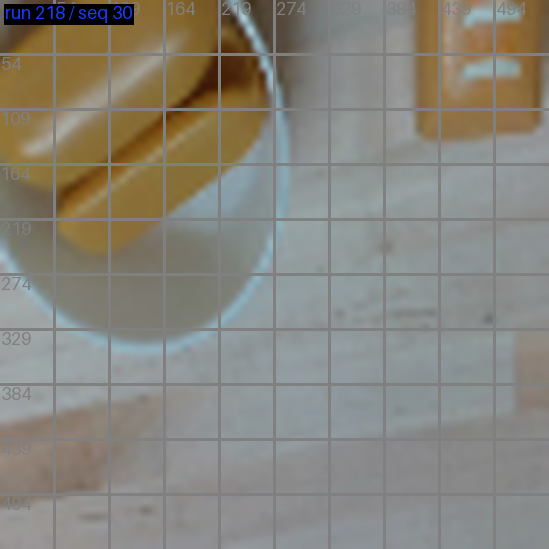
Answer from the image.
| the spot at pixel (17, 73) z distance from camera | 31 cm |
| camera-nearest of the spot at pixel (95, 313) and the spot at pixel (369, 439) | the spot at pixel (95, 313) |
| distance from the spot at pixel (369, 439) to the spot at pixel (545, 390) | 8 cm |
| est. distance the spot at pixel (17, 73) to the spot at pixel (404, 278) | 17 cm |
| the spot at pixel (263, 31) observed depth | 34 cm |
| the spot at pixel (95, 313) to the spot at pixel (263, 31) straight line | 10 cm |
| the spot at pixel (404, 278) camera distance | 37 cm |
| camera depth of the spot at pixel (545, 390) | 39 cm |
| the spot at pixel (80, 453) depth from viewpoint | 42 cm |
